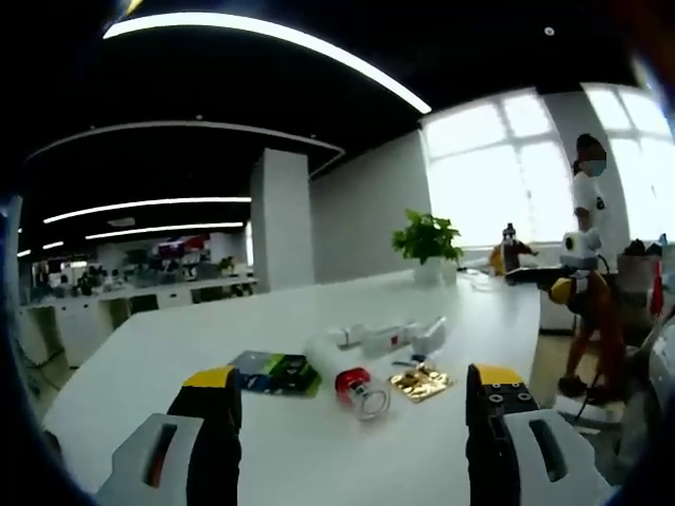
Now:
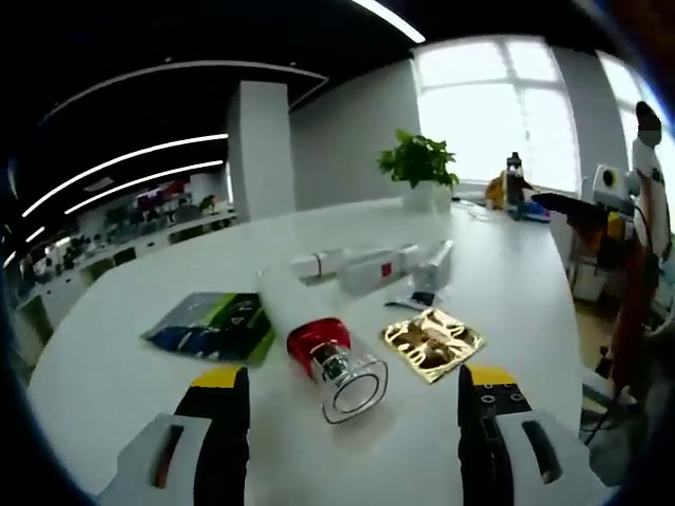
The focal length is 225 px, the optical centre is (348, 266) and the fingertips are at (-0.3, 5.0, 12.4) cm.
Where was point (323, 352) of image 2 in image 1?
[355, 384]
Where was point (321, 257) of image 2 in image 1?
[348, 331]
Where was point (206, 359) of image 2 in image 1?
[270, 394]
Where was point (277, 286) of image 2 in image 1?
[323, 349]
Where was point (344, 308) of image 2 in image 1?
[366, 363]
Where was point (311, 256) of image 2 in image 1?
[340, 331]
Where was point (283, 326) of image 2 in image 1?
[331, 371]
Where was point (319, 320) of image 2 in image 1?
[353, 367]
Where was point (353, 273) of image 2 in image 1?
[372, 342]
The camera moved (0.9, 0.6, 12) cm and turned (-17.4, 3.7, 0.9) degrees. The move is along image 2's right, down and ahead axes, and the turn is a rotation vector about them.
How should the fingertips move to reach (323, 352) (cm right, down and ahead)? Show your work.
In image 1: (355, 384)
Lens distortion: too large to triangulate
Depth ≈ 11.6 cm
Right of the camera ≈ -1.4 cm
Down from the camera ≈ 4.7 cm
From the fingertips = (right, down, depth) - fingertips = (-1.4, 4.7, 11.6) - (-0.3, 5.0, 12.4) = (-1.1, -0.3, -0.8) cm
Between the fingers? yes
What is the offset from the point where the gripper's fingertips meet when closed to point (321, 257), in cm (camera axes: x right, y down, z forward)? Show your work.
In image 1: (348, 331)
Lens distortion: small
Without the rotation = (348, 331) rotated by (17.4, -3.7, -0.9) degrees = (334, 261)
Shift in x = 334 - 321 = 13 px
Pixels from centre = 334 - 348 = -14 px
Depth = (focal length · move right - pixels from centre · move ahead) / shift = (225 · 0.9 - (-14) · 12) / 13 = (202.5 - (-168)) / 13 = 370.5 / 13 = 28.5 cm
Right of the camera = (x - centre x) · depth / focal length = (321 - 348) · 28.5 / 225 = -3.4 cm
Down from the camera = (y - centre y) · depth / focal length = (257 - 266) · 28.5 / 225 = -1.1 cm
From the fingertips = (right, down, depth) - fingertips = (-3.4, -1.1, 28.5) - (-0.3, 5.0, 12.4) = (-3.1, -6.1, 16.1) cm
Between the fingers? no
